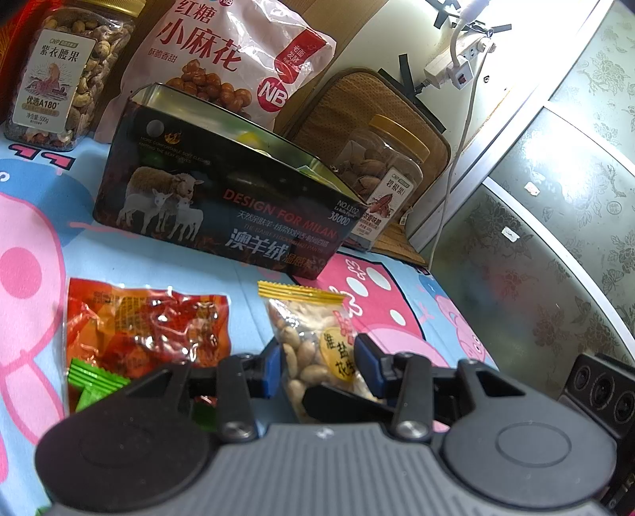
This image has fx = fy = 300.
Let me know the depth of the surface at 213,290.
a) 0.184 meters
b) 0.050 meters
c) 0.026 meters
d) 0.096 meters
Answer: a
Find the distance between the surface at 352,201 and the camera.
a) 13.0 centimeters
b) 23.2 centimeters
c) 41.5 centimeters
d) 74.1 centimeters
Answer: b
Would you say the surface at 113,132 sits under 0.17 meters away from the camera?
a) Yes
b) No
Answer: b
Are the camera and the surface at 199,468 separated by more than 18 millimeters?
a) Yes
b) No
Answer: a
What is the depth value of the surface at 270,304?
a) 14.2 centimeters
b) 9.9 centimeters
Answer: a
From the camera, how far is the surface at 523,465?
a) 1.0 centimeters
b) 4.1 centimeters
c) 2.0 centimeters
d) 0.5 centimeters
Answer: b
